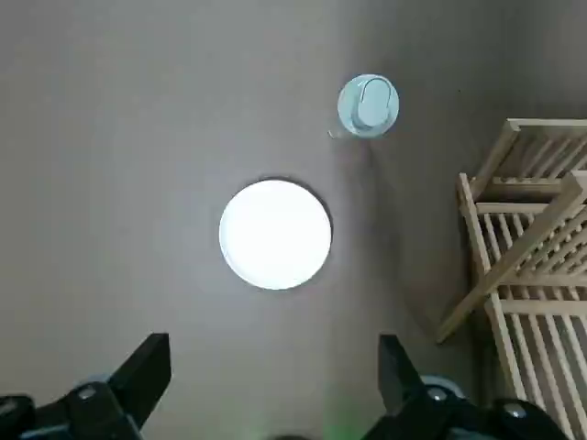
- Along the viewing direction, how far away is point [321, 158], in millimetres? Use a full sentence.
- The camera is separated from point [321, 158] by 578 millimetres.
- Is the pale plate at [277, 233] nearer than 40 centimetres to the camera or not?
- no
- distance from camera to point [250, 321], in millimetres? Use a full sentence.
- The estimated depth of point [250, 321] from the camera is 642 millimetres.
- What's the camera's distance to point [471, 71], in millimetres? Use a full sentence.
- In this image, the depth of point [471, 71] is roughly 543 millimetres.
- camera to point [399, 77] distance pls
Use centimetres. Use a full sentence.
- Measured from the camera, point [399, 77] is 54.7 centimetres away.
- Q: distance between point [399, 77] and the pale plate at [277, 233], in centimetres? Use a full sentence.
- As the crow flies, point [399, 77] to the pale plate at [277, 233] is 31.4 centimetres.
